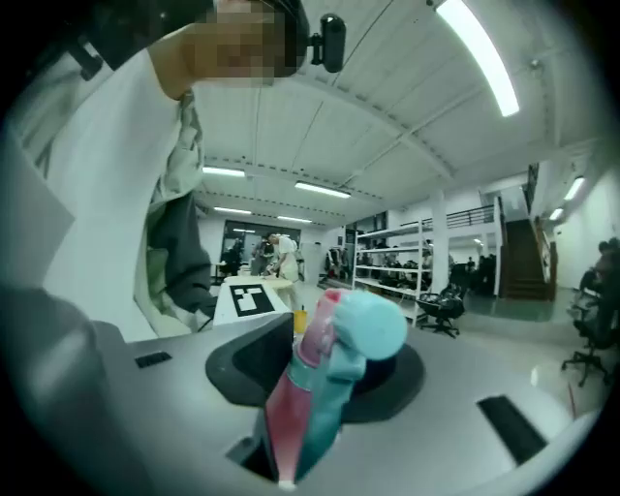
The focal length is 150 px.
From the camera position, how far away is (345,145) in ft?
6.540

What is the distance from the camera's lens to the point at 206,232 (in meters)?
4.430

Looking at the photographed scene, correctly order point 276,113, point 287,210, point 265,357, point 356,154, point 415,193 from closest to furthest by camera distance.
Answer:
point 265,357 < point 276,113 < point 356,154 < point 415,193 < point 287,210

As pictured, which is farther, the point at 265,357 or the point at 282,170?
the point at 282,170

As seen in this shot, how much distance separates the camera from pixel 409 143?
5.145ft

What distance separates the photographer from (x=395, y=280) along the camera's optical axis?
2934mm

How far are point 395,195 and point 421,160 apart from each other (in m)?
1.326

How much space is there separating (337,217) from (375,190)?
1.839m

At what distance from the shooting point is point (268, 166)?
103.52 inches

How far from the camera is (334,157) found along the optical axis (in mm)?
2297

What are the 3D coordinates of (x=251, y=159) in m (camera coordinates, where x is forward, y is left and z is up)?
(2.411, 1.155, 1.583)

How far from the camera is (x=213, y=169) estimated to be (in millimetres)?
2193

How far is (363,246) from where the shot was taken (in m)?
4.018

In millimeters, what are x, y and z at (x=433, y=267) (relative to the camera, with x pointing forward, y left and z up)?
(2287, -2261, -453)

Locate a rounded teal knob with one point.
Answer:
[373, 325]

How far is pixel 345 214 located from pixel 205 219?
15.830 feet

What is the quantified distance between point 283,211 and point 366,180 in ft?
9.188

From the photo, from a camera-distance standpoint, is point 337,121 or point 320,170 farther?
point 320,170
